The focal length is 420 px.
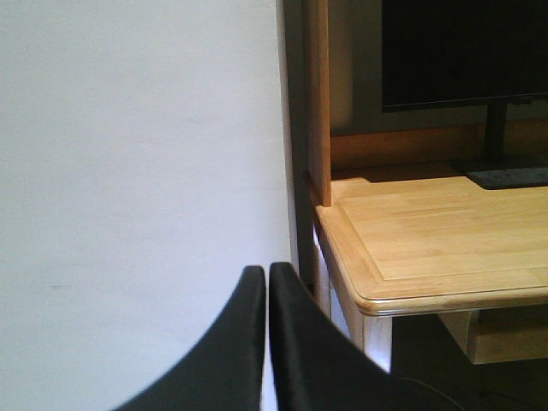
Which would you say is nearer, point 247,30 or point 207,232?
point 247,30

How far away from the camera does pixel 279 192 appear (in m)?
0.775

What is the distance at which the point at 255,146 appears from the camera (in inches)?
29.46

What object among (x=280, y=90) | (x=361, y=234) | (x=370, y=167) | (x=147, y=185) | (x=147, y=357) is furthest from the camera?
(x=370, y=167)

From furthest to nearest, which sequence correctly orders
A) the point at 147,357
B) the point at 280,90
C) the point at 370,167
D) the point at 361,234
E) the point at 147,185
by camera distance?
the point at 370,167
the point at 147,357
the point at 147,185
the point at 280,90
the point at 361,234

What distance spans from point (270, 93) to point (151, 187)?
27.3cm

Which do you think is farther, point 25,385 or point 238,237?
point 25,385

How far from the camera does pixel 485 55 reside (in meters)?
0.793

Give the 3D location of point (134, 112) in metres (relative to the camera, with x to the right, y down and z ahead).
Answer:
(-0.224, -0.128, 0.725)

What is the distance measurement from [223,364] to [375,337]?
51.2 cm

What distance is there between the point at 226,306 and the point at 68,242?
0.804 m

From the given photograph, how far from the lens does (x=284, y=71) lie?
723 millimetres

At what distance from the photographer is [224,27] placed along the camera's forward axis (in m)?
0.684

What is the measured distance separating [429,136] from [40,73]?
2.626 ft

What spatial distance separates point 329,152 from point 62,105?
0.463 m

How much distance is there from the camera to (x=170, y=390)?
0.207 feet

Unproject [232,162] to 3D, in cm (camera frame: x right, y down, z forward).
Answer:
(-5.9, -4.5, 75.8)

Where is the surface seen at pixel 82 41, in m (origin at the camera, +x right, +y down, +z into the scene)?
(-0.293, -0.234, 0.685)

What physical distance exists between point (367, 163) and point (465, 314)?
19.95 inches

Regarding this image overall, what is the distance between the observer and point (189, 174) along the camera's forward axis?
76.4 cm

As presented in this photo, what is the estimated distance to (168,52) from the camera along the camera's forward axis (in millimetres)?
694

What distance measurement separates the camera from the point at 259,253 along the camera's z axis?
2.688 feet

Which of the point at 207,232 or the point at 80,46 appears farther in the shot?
the point at 207,232
